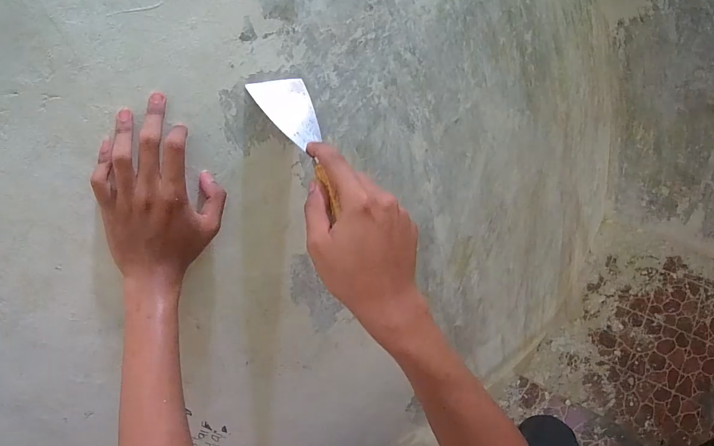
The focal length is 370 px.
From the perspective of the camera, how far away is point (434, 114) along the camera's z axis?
0.517 meters

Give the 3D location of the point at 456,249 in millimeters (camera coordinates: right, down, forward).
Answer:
(187, 49, 676)

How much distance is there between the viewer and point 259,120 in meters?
0.343

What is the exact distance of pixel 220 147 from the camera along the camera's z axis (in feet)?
1.062

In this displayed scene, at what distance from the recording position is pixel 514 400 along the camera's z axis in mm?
1204

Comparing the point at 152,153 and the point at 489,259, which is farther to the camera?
the point at 489,259

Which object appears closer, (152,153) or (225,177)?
(152,153)

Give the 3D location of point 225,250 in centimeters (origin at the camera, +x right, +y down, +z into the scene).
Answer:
(-13.6, 2.9, 36.6)

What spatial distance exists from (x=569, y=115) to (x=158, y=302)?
1129 mm

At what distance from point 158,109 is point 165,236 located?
106 mm

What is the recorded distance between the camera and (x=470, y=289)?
2.529ft

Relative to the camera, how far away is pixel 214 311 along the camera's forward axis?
14.77 inches

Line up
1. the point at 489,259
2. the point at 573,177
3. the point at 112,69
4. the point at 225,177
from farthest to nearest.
1. the point at 573,177
2. the point at 489,259
3. the point at 225,177
4. the point at 112,69

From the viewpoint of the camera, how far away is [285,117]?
1.052 feet

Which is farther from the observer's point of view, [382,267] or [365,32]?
[365,32]

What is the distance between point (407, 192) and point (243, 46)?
308 millimetres

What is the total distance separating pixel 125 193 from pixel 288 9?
237 millimetres

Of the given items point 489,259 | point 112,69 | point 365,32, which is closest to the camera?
point 112,69

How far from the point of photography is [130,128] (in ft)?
0.823

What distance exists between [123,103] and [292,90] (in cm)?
16.2

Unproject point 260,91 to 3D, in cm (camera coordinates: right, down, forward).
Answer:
(-8.9, -12.4, 32.4)

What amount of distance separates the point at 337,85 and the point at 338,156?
149mm

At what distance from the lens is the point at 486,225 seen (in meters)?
0.734
